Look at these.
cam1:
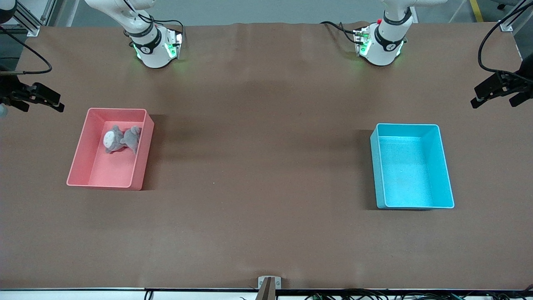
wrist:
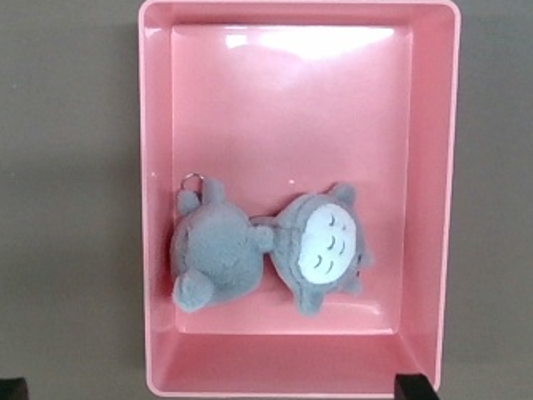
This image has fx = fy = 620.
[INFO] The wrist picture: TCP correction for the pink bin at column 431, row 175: 0.16 metres to the right, 0.01 metres up
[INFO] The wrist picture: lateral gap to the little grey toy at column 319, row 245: 0.07 metres to the right
